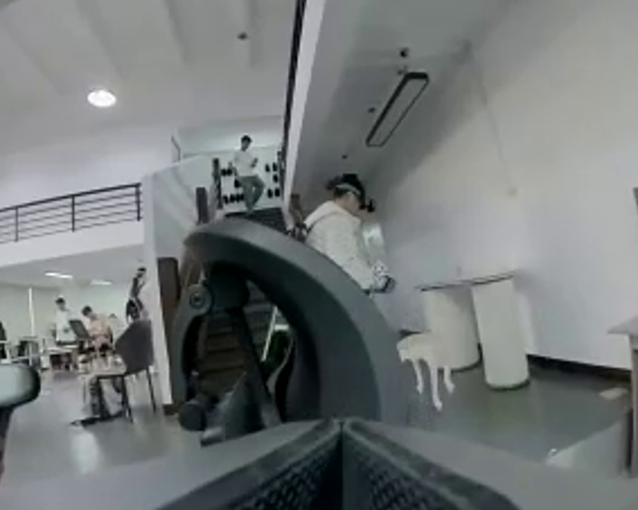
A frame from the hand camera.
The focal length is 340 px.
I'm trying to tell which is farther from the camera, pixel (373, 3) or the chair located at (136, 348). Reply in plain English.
Given pixel (373, 3) and the chair located at (136, 348), the farther one from the lens is the chair located at (136, 348).
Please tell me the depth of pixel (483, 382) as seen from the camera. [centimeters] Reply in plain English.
The depth of pixel (483, 382) is 214.6 centimeters.
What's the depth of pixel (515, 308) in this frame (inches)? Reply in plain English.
From the lens, pixel (515, 308) is about 77.8 inches away.
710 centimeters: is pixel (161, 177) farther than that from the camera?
no
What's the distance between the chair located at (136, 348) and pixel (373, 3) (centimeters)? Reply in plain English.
The straight-line distance between the chair located at (136, 348) and pixel (373, 3) is 295.1 centimeters.
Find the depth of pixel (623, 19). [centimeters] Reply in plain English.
From the viewpoint of this photo, pixel (623, 19) is 107.7 centimeters away.
